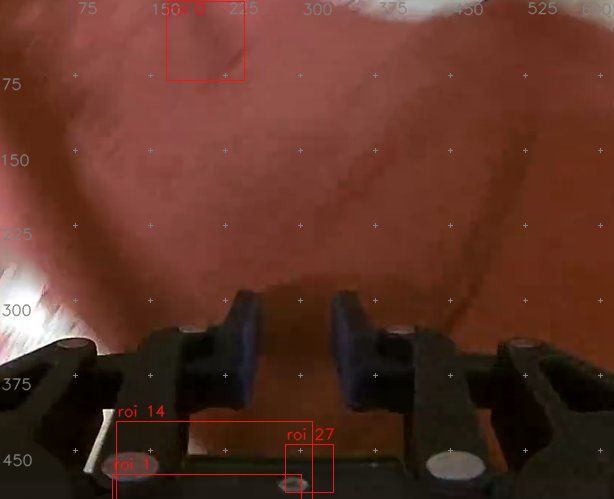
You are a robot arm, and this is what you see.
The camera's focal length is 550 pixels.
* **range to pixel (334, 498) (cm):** 5.6
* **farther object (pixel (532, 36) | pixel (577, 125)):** pixel (532, 36)
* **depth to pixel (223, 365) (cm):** 9.3
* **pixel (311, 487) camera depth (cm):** 5.8
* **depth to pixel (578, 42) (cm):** 20.8
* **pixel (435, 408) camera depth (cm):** 7.2
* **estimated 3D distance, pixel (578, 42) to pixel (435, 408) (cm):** 20.2
